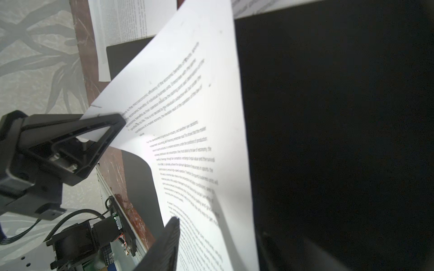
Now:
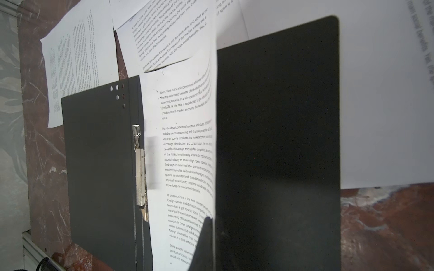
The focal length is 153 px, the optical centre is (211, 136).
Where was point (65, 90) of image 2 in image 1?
[110, 35]
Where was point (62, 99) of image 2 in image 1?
[107, 48]
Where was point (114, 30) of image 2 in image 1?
out of view
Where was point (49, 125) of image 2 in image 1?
[100, 79]
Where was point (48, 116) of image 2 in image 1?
[98, 67]
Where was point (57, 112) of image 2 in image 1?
[104, 63]
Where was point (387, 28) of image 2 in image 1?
out of view
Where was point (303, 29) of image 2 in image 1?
out of view
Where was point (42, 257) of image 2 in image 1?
[110, 193]
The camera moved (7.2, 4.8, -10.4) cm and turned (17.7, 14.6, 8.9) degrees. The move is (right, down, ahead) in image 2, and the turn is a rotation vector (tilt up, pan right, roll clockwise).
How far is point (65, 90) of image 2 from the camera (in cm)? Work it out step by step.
In image 1: (110, 35)
Lens distortion: small, but non-square pixels can throw off triangulation
Estimated depth ≈ 34.0 cm
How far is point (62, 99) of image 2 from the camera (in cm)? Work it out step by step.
In image 1: (107, 48)
Lens distortion: small, but non-square pixels can throw off triangulation
Estimated depth ≈ 34.0 cm
